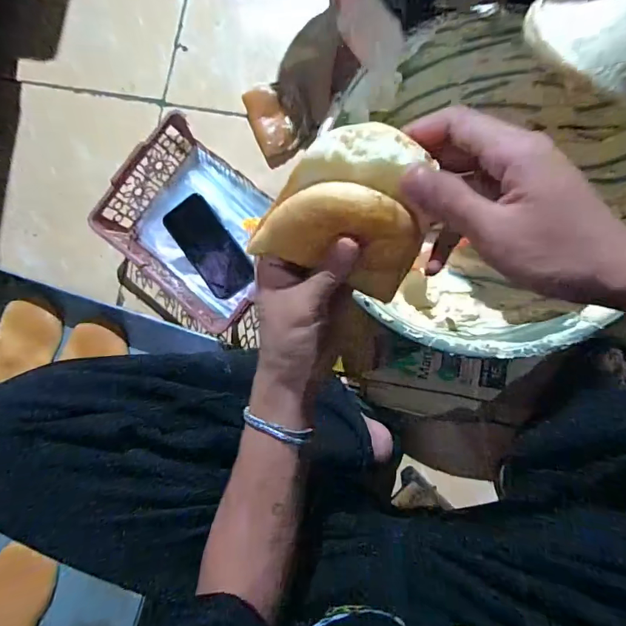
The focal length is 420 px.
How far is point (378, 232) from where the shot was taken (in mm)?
246

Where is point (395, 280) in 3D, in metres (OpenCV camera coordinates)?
(0.057, -0.022, 0.288)

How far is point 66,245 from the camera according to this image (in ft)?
2.407

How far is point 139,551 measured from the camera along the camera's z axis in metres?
0.338

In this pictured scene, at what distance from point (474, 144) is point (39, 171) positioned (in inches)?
31.20

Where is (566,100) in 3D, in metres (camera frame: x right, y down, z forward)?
(0.337, -0.281, 0.552)

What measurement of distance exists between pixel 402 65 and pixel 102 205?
0.483 m

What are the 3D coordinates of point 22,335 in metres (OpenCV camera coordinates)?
(-0.489, 0.038, 0.700)

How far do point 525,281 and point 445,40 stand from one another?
0.429 metres

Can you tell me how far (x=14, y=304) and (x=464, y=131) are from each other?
74.0cm

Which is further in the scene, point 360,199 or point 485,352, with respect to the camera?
point 485,352

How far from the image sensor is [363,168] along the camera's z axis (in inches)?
9.01

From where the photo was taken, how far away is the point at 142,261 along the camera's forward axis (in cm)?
65.9

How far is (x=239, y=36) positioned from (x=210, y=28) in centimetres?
5.4

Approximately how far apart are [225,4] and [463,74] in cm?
45.2

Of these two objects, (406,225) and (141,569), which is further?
(141,569)

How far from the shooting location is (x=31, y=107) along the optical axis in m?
0.748

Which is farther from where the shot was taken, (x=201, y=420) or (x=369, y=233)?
(x=201, y=420)

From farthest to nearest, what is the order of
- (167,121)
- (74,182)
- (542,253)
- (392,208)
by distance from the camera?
(74,182) → (167,121) → (392,208) → (542,253)

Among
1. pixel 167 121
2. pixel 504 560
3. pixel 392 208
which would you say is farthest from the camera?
pixel 167 121

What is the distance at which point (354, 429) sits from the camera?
532 millimetres

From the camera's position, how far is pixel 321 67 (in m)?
0.694

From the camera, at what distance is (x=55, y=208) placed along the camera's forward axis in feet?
2.434
